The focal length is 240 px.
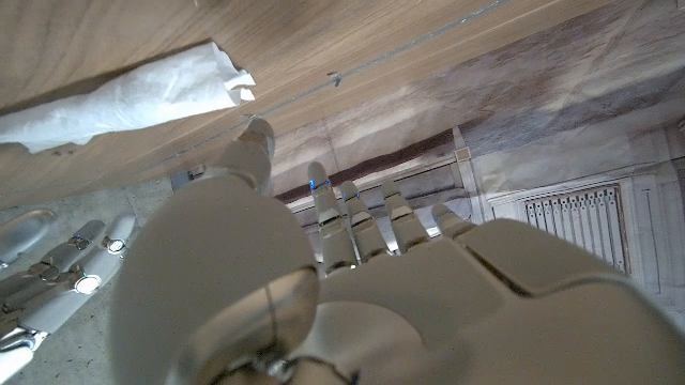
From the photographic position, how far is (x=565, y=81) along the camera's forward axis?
44.8 cm

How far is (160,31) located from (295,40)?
103 millimetres

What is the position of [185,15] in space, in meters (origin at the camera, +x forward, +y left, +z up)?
(0.146, 0.093, 0.103)

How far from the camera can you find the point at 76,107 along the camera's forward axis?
0.179 meters

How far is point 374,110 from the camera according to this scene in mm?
605

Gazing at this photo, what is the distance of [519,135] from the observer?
48.1 centimetres

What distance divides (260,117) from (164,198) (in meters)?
0.680

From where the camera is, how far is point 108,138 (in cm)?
31.1

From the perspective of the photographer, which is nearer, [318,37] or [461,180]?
[318,37]

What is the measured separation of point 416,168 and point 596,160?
1.040ft

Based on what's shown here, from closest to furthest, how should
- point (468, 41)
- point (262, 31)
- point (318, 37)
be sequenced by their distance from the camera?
point (262, 31) < point (318, 37) < point (468, 41)

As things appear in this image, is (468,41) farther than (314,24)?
Yes

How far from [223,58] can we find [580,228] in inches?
26.03

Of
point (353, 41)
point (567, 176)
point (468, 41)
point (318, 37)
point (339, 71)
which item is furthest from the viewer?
point (567, 176)

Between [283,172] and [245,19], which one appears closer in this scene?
[245,19]

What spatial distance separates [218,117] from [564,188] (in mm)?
639

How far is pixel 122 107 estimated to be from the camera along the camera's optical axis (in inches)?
7.06

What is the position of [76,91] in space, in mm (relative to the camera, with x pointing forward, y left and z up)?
(187, 205, 78)

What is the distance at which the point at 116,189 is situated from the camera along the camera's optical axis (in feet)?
2.468

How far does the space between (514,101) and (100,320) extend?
1.151 meters

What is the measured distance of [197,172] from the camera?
0.898 meters

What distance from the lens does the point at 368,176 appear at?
63.6 cm

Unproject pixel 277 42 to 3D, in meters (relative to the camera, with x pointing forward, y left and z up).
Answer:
(0.207, 0.052, 0.126)
